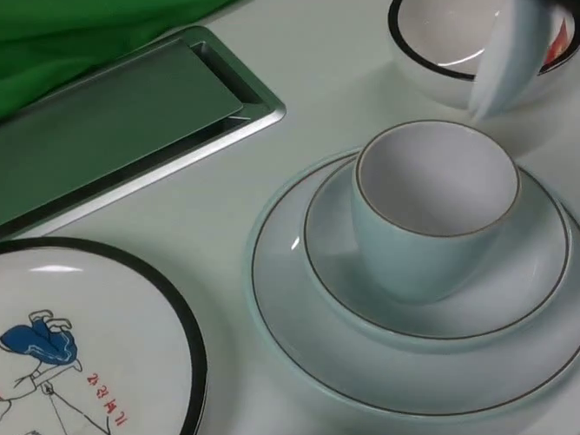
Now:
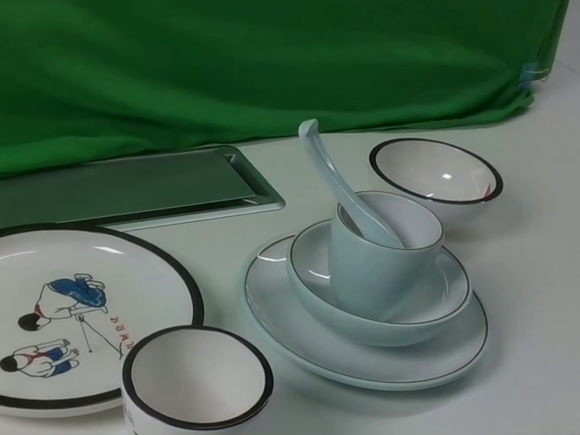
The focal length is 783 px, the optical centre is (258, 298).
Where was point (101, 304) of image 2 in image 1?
[71, 357]
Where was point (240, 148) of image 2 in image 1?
[210, 26]
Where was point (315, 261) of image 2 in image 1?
[341, 228]
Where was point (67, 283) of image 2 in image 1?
[22, 332]
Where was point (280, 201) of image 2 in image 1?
[278, 107]
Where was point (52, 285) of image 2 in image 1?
[3, 341]
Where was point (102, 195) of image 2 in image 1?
[44, 164]
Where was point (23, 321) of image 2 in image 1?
out of view
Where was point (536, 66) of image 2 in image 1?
out of view
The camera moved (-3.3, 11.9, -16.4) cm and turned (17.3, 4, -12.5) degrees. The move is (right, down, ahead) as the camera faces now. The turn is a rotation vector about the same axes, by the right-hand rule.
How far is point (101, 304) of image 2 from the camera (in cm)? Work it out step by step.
In image 1: (71, 357)
Lens distortion: small
With the camera's turn undone = (71, 357) rotated by (-17.3, -4, 12.5) degrees = (-38, 556)
Disparity in y = 556 - 304 = 252 px
Pixels from centre = 556 - 298 = 258 px
Depth = (focal length * move down - pixels from centre * move ahead) / disparity = (783 * 11.9 - 258 * (-16.4)) / 252 = (9317.7 - (-4231.2)) / 252 = 13548.9 / 252 = 53.8 cm
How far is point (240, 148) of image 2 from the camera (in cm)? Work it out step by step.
In image 1: (210, 26)
Lens distortion: small
With the camera's turn undone = (210, 26) rotated by (-17.3, -4, 12.5) degrees = (191, 261)
Disparity in y = 261 - 148 = 113 px
Pixels from centre = 261 - 298 = -37 px
Depth = (focal length * move down - pixels from centre * move ahead) / disparity = (783 * 11.9 - (-37) * (-16.4)) / 113 = (9317.7 - 606.8) / 113 = 8710.9 / 113 = 77.1 cm
